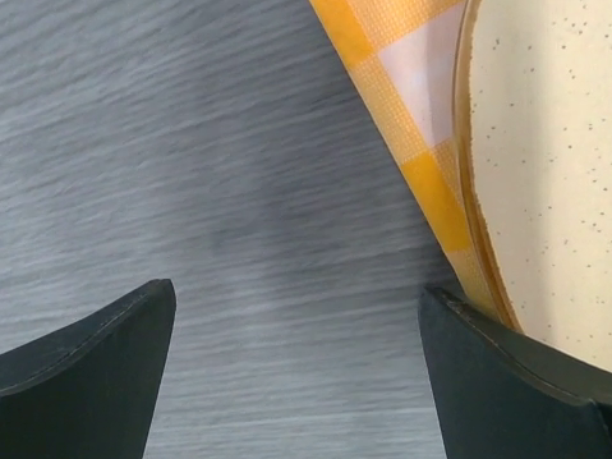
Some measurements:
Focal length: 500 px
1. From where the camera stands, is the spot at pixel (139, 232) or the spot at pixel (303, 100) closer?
The spot at pixel (303, 100) is the nearer one.
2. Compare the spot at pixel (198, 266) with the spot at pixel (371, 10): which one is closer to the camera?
The nearer one is the spot at pixel (371, 10).
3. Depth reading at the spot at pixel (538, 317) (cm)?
Close to 13.1 centimeters.
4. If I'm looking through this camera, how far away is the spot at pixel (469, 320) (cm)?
About 11.1 centimeters from the camera.
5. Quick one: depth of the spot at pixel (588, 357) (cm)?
13.0 centimeters, roughly.
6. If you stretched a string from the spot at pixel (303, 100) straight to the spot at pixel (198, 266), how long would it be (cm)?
Approximately 6.5 centimeters.
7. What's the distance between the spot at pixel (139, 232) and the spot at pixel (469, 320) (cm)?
They're about 11.2 centimeters apart.
